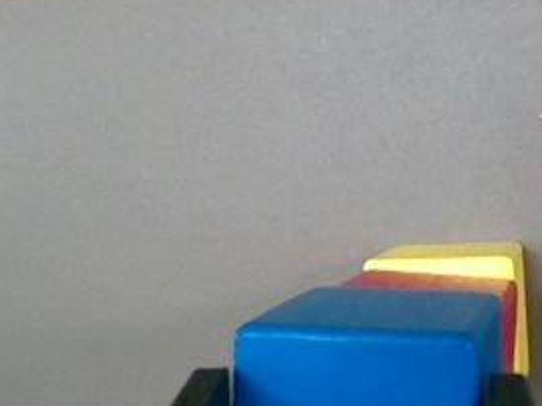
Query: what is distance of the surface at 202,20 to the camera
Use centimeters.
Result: Depth: 32.2 centimeters.
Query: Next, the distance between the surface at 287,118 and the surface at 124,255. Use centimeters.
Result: Looks like 9.1 centimeters.
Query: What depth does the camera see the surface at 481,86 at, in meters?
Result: The surface at 481,86 sits about 0.283 meters away.
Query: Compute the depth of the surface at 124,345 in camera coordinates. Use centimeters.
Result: Close to 34.1 centimeters.
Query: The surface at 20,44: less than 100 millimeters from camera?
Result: No
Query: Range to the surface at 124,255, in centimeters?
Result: Maybe 33.9 centimeters.
